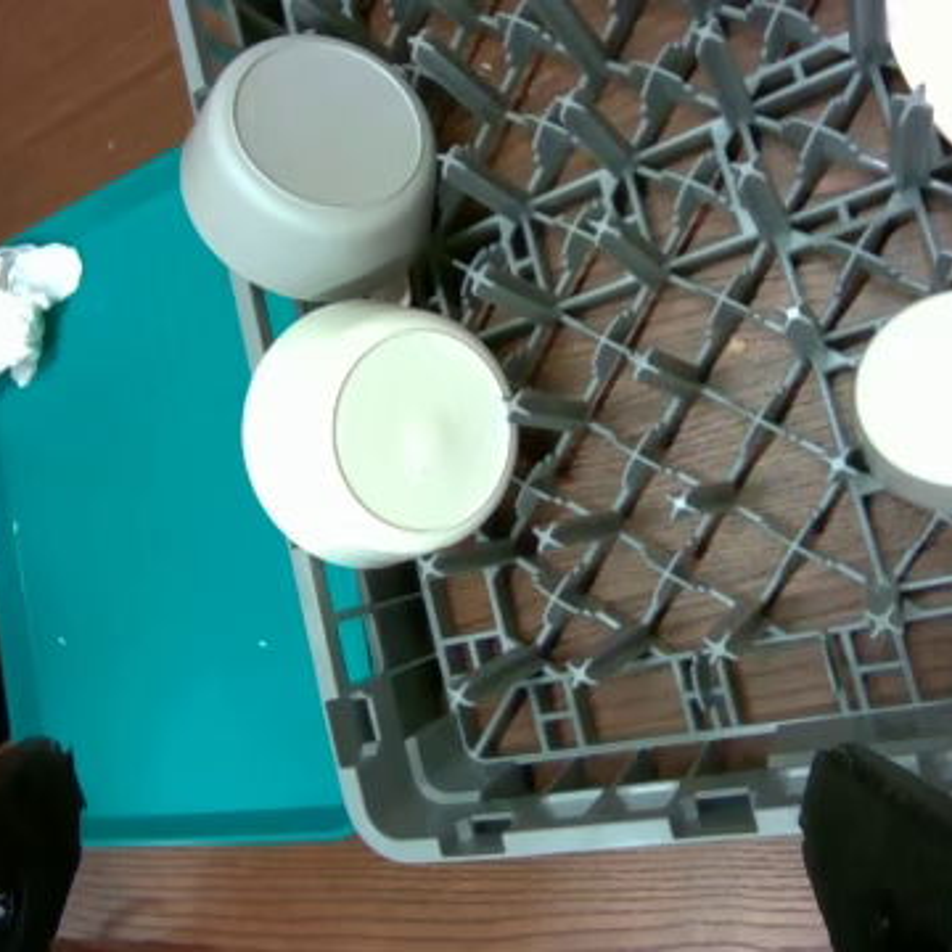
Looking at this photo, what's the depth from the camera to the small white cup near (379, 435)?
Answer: 334 mm
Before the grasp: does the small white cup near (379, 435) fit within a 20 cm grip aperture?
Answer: Yes
